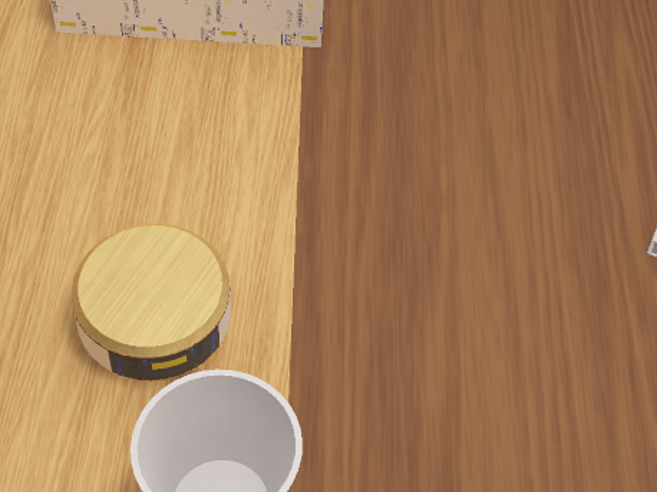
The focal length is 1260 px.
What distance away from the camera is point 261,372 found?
69.8 cm

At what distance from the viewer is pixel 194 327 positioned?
0.671 metres

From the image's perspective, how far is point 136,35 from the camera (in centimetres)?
82.7

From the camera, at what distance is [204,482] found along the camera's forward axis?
656 mm

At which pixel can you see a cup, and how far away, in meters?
[217, 459], 0.663 meters

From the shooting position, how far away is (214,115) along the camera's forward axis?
79.7 cm

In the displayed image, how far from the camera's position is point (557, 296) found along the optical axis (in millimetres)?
733

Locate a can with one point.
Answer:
(151,301)
